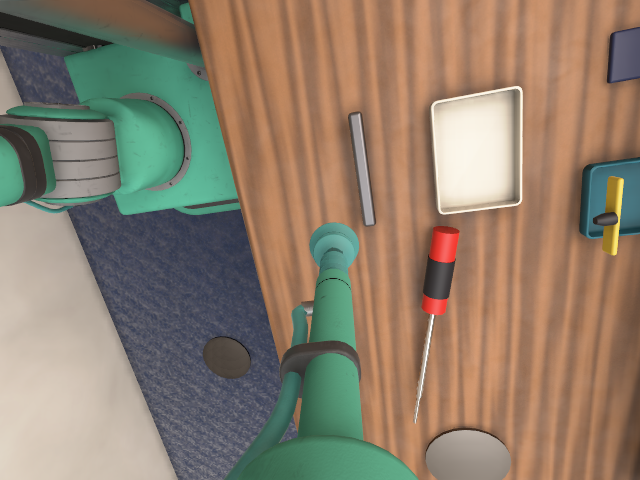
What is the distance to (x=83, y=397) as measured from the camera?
54.70 inches

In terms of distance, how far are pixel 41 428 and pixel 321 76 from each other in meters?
1.518

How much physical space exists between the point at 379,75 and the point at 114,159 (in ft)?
1.223

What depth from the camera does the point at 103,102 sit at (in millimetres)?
522

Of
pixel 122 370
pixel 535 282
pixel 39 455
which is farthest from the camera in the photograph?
pixel 122 370

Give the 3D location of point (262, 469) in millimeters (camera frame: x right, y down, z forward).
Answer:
(-11, 45, 68)

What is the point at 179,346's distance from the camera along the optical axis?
1563mm

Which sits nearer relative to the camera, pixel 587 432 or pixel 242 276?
pixel 587 432

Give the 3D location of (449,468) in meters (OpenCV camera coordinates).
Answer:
(0.227, 0.400, 0.610)

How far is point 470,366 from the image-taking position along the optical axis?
547mm

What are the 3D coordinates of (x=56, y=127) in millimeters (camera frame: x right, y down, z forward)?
(-311, -133, 411)

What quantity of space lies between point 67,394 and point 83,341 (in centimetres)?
19.7

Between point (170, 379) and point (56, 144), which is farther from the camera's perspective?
point (170, 379)

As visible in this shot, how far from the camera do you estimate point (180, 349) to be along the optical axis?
1.568 metres

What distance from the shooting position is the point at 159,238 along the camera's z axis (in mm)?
1391

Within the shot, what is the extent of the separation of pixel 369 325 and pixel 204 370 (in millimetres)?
1285

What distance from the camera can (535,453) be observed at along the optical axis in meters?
0.584

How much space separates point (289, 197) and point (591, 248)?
0.410 meters

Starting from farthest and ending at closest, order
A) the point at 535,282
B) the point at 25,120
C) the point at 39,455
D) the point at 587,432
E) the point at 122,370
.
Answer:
the point at 122,370
the point at 39,455
the point at 587,432
the point at 535,282
the point at 25,120

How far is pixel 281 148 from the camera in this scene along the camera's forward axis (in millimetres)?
478

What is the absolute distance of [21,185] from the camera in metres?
0.361

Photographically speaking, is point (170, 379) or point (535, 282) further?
point (170, 379)

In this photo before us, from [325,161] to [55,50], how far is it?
51.0 centimetres
